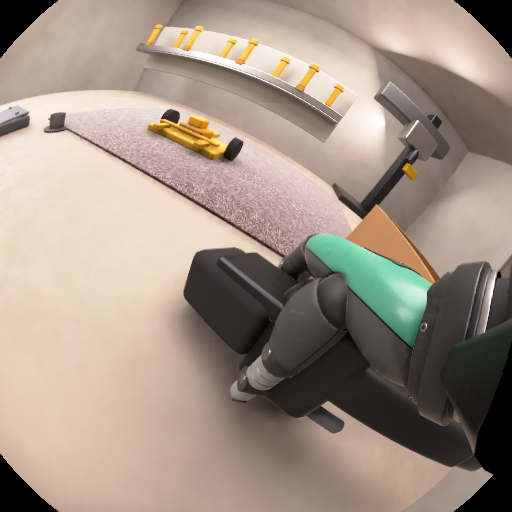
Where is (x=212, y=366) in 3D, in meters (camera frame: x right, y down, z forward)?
(-0.046, 0.117, 0.181)

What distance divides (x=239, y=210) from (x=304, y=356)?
36.0 centimetres

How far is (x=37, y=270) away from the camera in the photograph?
12.3 cm

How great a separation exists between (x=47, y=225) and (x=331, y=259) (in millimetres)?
344

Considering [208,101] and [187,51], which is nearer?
[187,51]

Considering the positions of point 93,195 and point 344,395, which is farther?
point 93,195

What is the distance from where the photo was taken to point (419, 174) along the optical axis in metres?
1.767

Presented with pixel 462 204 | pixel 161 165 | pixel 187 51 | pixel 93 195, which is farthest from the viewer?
pixel 462 204

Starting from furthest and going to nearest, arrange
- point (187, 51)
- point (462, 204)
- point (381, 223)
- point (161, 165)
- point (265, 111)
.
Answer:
point (265, 111) > point (462, 204) > point (187, 51) > point (381, 223) > point (161, 165)

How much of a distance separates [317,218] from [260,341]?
0.585m

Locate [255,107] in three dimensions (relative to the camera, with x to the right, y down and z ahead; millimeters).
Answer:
(-6, -1814, 1901)

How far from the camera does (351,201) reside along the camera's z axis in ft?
4.157

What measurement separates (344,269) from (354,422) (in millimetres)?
284

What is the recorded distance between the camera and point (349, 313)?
0.257 ft

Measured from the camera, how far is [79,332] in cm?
12.5

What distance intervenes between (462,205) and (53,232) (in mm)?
2384

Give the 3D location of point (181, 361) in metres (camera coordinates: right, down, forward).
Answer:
(-0.076, 0.107, 0.168)

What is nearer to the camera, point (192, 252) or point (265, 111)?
point (192, 252)

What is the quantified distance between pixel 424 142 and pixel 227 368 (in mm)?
1798

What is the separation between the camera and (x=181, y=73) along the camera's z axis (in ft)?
3.851

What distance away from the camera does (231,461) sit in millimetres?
111

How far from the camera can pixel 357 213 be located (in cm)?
127.3

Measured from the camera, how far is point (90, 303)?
15.0 cm
